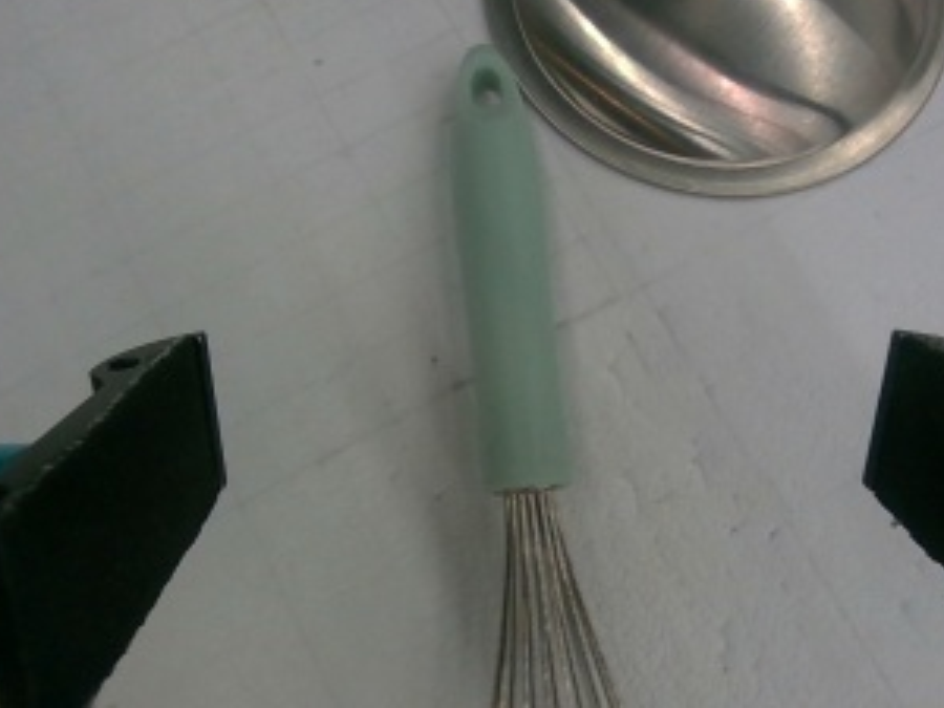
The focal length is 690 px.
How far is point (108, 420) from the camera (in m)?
0.068
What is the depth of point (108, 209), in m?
0.201
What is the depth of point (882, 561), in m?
0.180
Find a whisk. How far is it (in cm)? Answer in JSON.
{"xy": [549, 662], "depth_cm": 17.5}
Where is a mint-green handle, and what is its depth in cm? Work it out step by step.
Position in the image: (498, 190)
Edge pixels: (464, 272), (545, 264)
Size in pixels = √((545 - 464)² + (272 - 264)²) = 81 px
Actual size ≈ 2.1 cm
Depth = focal length × actual size / size in pixels = 690 × 2.1 / 81 = 17.9 cm
